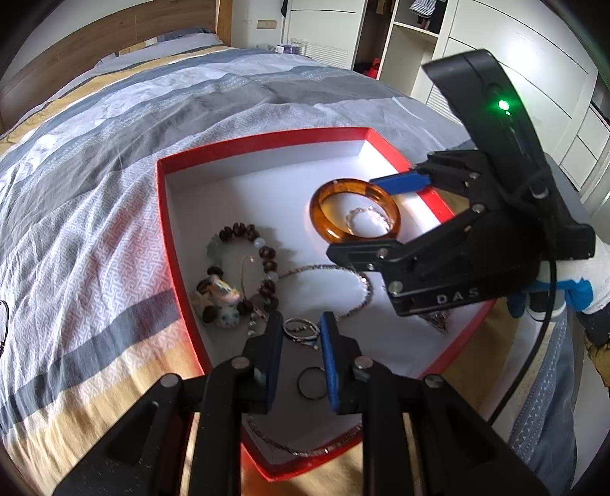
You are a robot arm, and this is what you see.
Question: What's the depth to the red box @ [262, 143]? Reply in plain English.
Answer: The red box @ [262, 143] lies at roughly 176 mm from the camera.

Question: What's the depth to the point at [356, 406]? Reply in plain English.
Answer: The point at [356, 406] lies at roughly 65 mm from the camera.

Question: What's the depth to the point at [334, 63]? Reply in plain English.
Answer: The point at [334, 63] lies at roughly 1150 mm from the camera.

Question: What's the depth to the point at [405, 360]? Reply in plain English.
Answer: The point at [405, 360] lies at roughly 130 mm from the camera.

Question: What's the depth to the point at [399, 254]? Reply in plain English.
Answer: The point at [399, 254] lies at roughly 111 mm from the camera.

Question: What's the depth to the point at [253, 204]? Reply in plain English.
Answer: The point at [253, 204] lies at roughly 177 mm from the camera.

